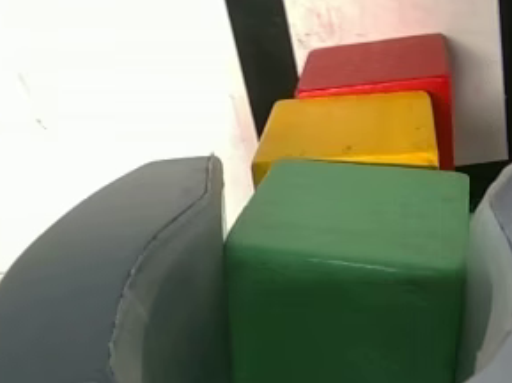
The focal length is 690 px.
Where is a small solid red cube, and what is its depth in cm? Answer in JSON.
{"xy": [411, 62], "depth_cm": 18.9}
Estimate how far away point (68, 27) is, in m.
0.229
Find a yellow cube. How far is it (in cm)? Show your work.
Location: (367, 128)
Opposite edges: (260, 142), (433, 127)
Size in pixels = √((433 - 260)² + (142 - 127)²) = 174 px
Actual size ≈ 4.0 cm
Depth = focal length × actual size / size in pixels = 690 × 4.0 / 174 = 15.9 cm
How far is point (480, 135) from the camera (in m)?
0.221
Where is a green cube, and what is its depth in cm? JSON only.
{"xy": [344, 254], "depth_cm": 11.2}
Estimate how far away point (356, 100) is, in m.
0.178
